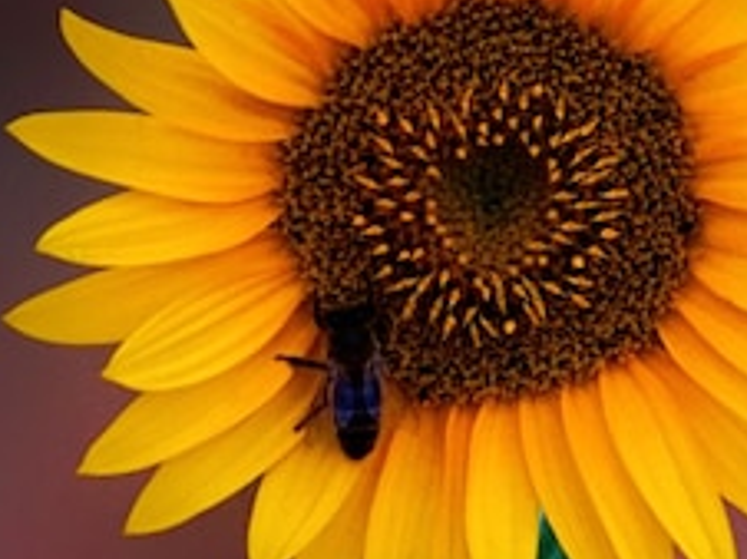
### What does the brown flower center at (x=494, y=200) measure across (cm)? No need to be exact.
4 cm

### please estimate depth for the yellow petal at (x=457, y=557)
[cm] No need to be exact.
35 cm

